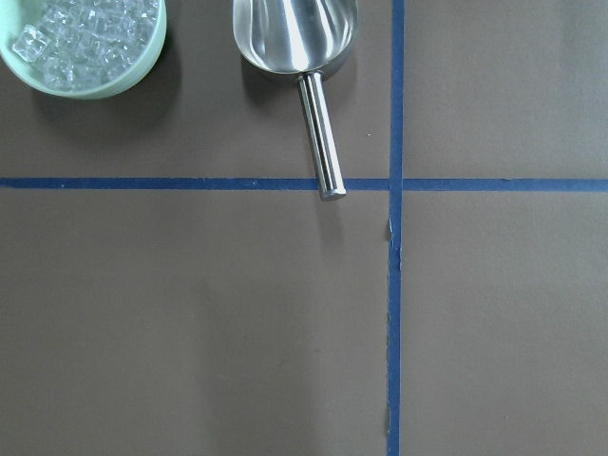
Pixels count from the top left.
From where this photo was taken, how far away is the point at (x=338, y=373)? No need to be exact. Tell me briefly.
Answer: It's about 36 centimetres away.
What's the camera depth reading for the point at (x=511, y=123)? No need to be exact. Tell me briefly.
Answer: About 36 centimetres from the camera.
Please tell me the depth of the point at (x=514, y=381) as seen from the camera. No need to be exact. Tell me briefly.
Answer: Roughly 35 centimetres.
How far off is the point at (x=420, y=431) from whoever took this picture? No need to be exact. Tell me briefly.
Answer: Maybe 35 centimetres.
